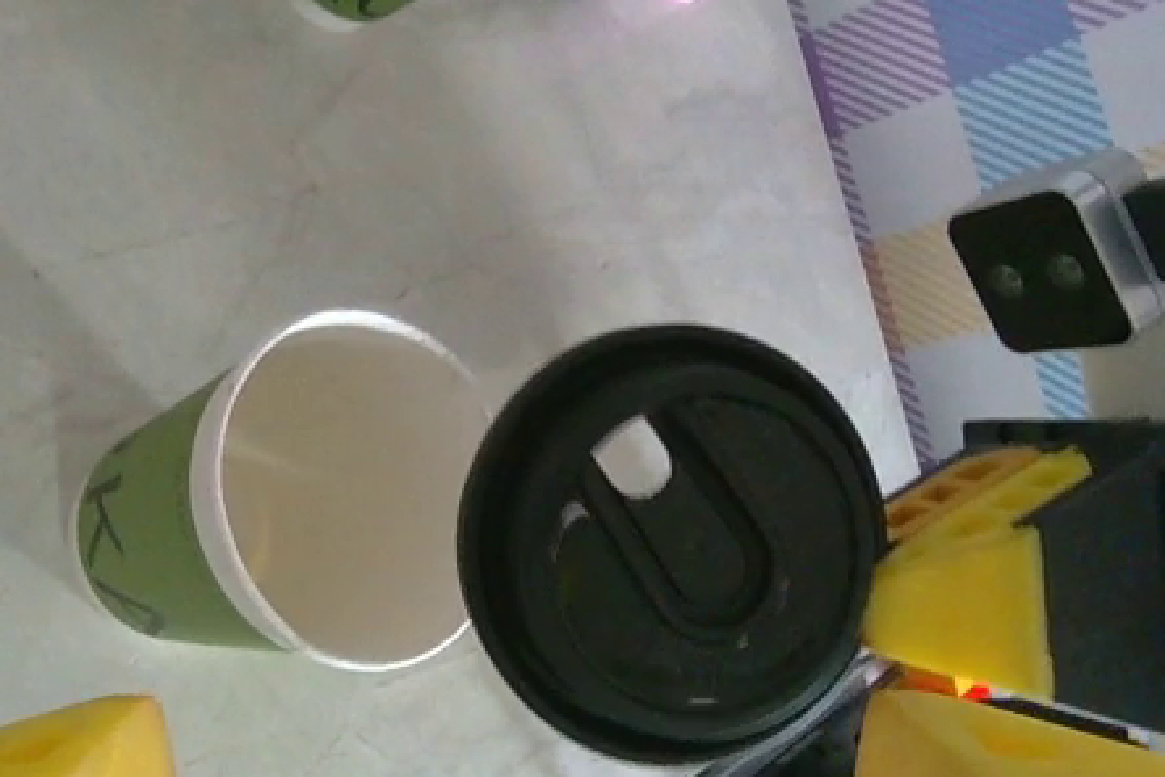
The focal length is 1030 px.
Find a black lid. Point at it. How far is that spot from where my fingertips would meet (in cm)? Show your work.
Where the fingertips would meet: pixel (513, 750), depth ≈ 9.3 cm
Black lid: pixel (667, 626), depth ≈ 19.5 cm
Ahead = object depth − fingertip depth = 19.5 − 9.3 = 10.2 cm
Right of the fingertips ≈ 3.0 cm
Down from the fingertips ≈ 1.5 cm
Straight-line distance = √(ahead² + right² + down²) = √(10.2² + 3.0² + 1.5²) = 10.7 cm
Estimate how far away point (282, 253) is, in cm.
38.0
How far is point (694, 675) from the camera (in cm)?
19.6
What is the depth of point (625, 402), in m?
0.194
